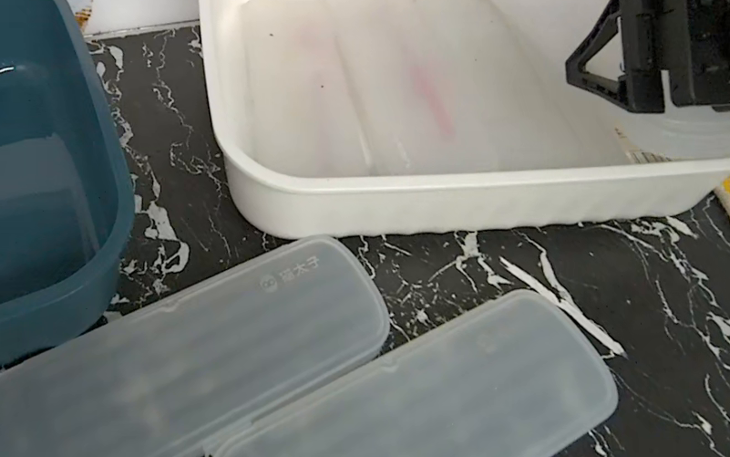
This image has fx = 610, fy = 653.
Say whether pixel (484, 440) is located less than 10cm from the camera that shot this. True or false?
false
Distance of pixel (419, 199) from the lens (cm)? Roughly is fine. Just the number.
35
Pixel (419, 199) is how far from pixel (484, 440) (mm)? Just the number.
117
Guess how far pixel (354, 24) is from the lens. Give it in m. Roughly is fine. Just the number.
0.49
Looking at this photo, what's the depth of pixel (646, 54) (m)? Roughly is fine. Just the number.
0.34
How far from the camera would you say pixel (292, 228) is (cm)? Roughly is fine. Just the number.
36
